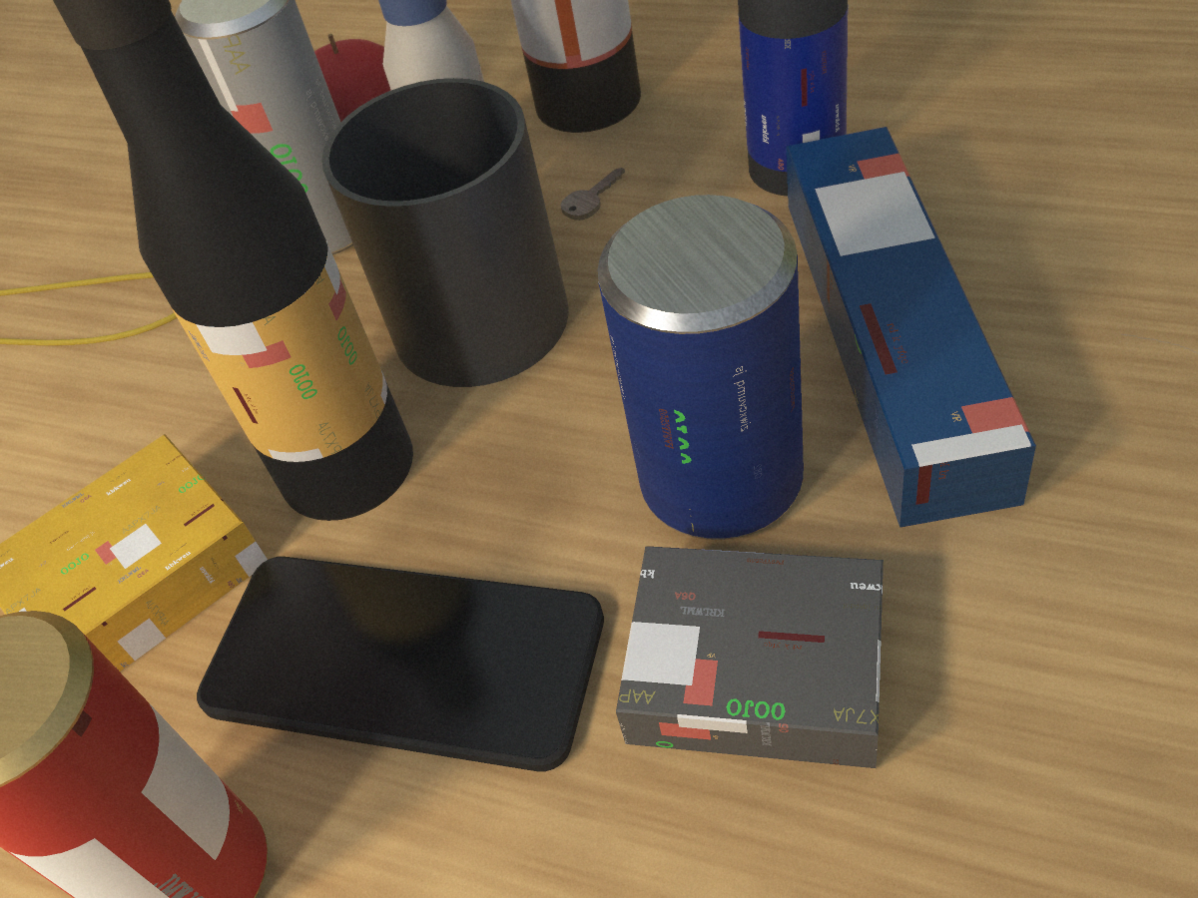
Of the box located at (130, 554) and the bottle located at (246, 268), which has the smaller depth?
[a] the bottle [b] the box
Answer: a
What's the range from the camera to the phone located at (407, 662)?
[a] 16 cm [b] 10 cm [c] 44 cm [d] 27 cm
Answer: c
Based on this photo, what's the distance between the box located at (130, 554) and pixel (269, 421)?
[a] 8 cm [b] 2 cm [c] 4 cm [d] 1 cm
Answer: a
